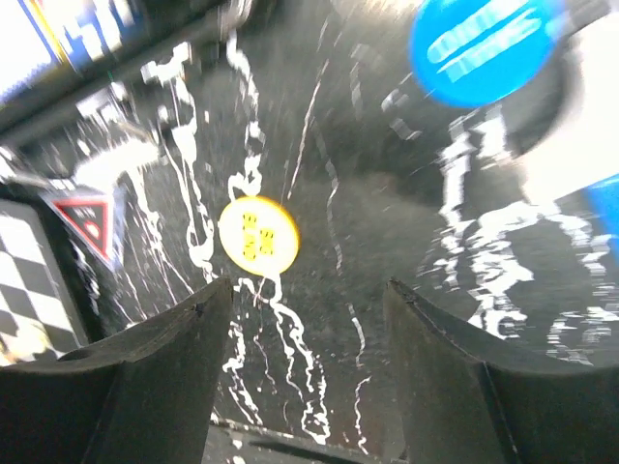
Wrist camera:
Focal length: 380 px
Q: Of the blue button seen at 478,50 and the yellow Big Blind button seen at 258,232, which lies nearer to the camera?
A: blue button
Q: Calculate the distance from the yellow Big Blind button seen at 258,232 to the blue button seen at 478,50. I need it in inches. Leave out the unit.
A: 5.7
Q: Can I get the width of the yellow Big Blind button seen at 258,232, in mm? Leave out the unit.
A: 52
